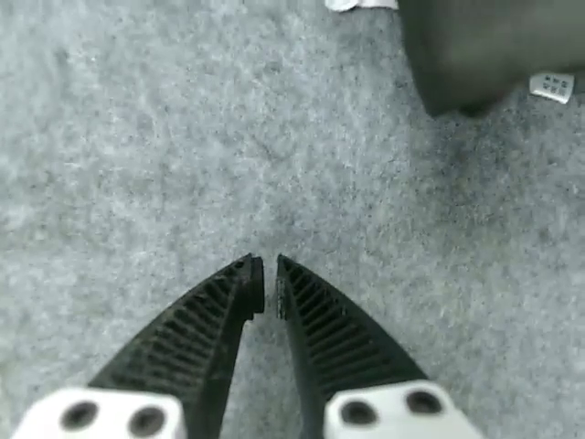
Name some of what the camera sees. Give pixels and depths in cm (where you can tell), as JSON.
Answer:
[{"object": "dark green shirt", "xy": [475, 45]}, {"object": "white tag", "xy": [553, 88], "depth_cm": 14.8}]

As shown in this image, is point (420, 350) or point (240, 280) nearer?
point (240, 280)

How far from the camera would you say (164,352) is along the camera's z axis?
0.091 metres

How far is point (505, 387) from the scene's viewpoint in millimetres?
149

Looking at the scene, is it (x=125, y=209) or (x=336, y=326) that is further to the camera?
(x=125, y=209)

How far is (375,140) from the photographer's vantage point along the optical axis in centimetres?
14.3

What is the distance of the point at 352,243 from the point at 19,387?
0.113m

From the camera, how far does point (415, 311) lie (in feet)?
0.473

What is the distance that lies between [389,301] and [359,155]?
0.051 metres

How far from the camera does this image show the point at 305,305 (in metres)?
0.109

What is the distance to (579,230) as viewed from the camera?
15.5cm

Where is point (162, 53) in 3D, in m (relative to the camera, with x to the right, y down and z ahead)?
(-0.040, -0.051, 0.134)

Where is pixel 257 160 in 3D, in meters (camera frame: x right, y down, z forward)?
(-0.010, -0.018, 0.137)

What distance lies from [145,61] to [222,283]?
2.96 inches

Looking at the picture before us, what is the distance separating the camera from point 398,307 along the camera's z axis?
143 mm

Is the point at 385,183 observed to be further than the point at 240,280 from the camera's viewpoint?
Yes

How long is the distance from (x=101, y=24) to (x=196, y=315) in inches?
3.80

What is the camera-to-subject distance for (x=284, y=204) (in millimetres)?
138
